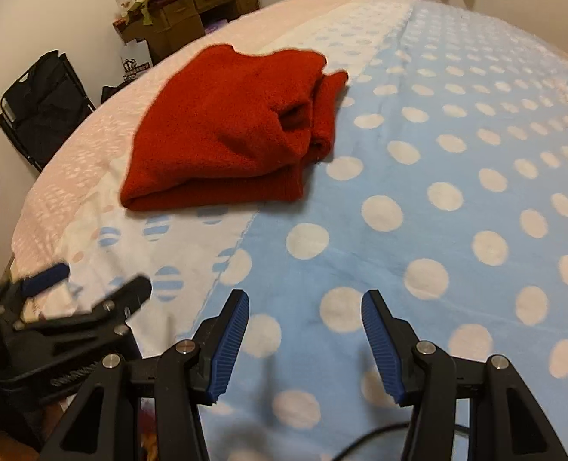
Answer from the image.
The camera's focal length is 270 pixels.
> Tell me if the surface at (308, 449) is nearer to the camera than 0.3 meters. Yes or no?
yes
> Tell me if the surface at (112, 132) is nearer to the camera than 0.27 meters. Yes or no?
no
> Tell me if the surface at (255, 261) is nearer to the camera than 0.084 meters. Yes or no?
no
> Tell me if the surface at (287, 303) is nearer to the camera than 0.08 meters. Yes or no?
no
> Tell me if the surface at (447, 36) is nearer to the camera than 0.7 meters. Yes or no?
yes
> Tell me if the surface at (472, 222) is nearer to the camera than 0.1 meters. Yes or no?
no
